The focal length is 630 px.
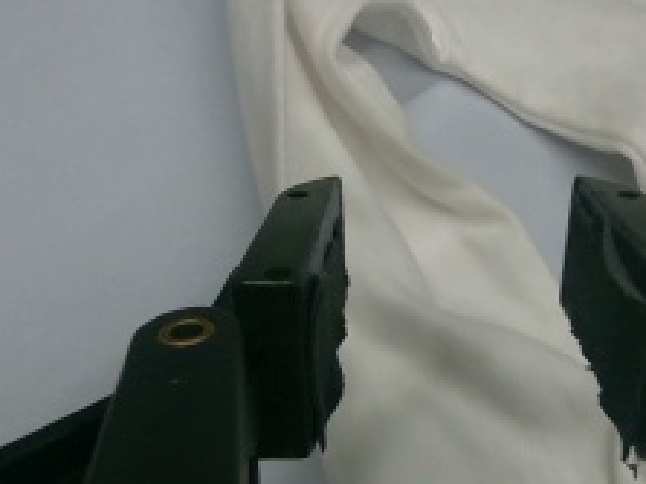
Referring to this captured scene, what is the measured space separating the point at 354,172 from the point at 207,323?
97 mm

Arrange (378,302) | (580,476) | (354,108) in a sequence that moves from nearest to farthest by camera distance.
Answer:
(580,476) < (378,302) < (354,108)

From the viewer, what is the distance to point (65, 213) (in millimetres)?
166

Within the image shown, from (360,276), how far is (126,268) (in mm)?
57

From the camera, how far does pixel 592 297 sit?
0.091 meters

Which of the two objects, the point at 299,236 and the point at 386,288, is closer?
the point at 299,236

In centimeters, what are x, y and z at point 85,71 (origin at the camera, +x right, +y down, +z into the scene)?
(-6.6, -4.8, 19.0)

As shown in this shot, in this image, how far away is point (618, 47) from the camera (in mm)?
203

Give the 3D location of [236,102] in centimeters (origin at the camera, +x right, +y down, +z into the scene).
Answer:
(-2.4, -4.0, 18.7)

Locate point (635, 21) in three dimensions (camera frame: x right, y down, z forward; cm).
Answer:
(11.1, -7.8, 21.0)

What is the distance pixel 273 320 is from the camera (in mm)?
79

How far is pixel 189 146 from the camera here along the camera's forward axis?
0.586ft

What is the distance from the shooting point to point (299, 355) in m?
0.080

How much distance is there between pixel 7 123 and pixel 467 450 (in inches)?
5.71

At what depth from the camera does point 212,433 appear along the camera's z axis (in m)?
0.062

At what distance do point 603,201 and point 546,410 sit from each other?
0.057 meters

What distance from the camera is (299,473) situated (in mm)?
135

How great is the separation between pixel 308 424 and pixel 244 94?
0.380ft

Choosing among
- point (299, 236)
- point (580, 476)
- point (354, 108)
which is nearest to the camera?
point (299, 236)

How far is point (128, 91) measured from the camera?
0.187 metres

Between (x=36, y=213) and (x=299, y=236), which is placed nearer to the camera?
(x=299, y=236)

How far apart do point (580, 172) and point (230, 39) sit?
0.114m
